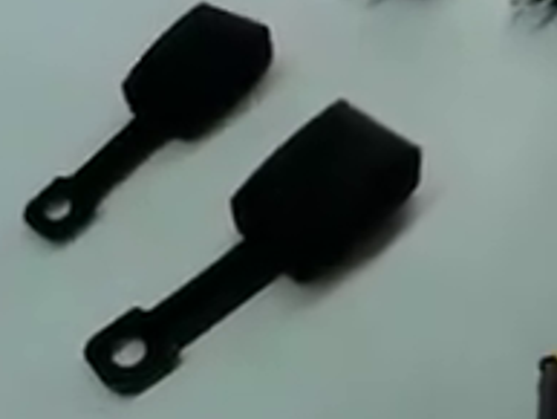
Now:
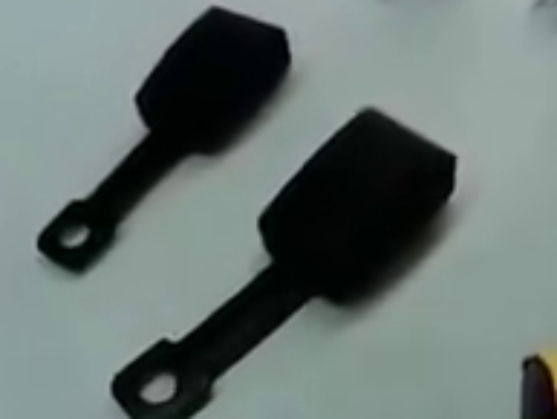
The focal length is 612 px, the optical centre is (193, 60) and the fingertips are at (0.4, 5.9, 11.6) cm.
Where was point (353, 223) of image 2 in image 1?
[321, 208]
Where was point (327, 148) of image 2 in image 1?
[298, 137]
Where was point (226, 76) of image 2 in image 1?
[210, 68]
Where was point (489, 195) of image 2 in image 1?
[456, 191]
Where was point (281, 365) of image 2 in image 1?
[248, 336]
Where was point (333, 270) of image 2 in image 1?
[300, 250]
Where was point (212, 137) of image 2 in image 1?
[193, 124]
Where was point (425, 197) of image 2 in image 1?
[391, 188]
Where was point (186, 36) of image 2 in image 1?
[174, 29]
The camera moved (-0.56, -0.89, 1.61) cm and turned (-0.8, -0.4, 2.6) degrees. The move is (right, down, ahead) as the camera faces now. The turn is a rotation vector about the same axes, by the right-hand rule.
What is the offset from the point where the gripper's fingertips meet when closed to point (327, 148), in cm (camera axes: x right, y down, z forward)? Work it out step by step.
Same point in image 1: (298, 137)
Lens distortion: small
Without the rotation = (298, 137) rotated by (0.8, 0.4, -2.6) degrees = (305, 123)
Disparity in y = 123 - 148 = -25 px
Pixels from centre = 123 - 60 = 63 px
Depth = (focal length * move down - pixels from centre * move ahead) / disparity = (612 * (-0.89) - 63 * 1.61) / (-25) = (-544.68 - 101.43) / (-25) = -646.11 / (-25) = 25.8 cm
Right of the camera: about 5.8 cm
Down from the camera: about 3.8 cm
From the fingertips = (right, down, depth) - fingertips = (5.8, 3.8, 25.8) - (0.4, 5.9, 11.6) = (5.4, -2.1, 14.2) cm
Would closing now pinch that exact spot? no
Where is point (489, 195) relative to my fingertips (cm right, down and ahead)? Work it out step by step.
Same point in image 1: (456, 191)
Lens distortion: too large to triangulate
Estimated depth: about 24.9 cm
Right of the camera: about 13.3 cm
Down from the camera: about 6.1 cm
From the fingertips = (right, down, depth) - fingertips = (13.3, 6.1, 24.9) - (0.4, 5.9, 11.6) = (12.9, 0.2, 13.3) cm
Would closing now pinch that exact spot? no
